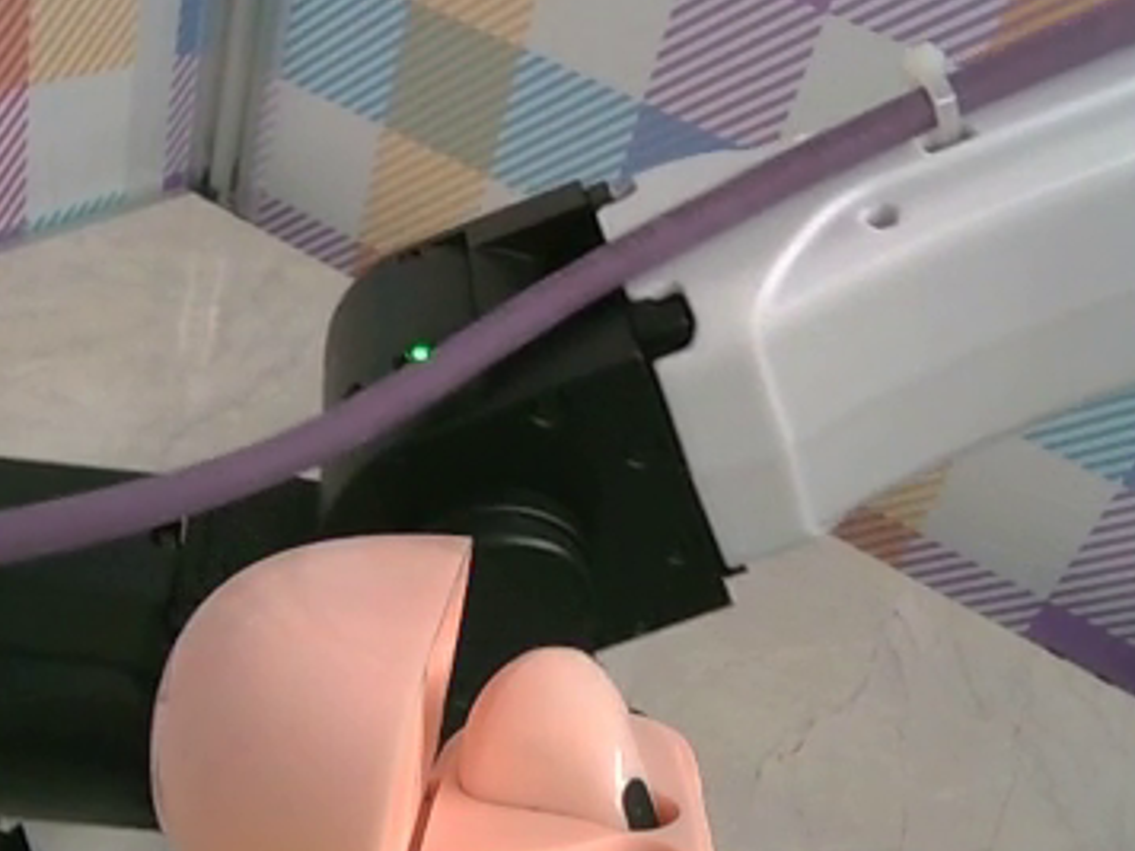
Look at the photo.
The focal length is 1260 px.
If the image were rotated 90 degrees clockwise, would the lid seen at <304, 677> be above or below the pale pink earbud seen at <546, 741>?
(A) below (B) above
-> B
Which sideways nudge to the pale pink earbud seen at <546, 741> is the risky one with the lid nearby, right or left from the camera's view?
(A) left (B) right
-> A
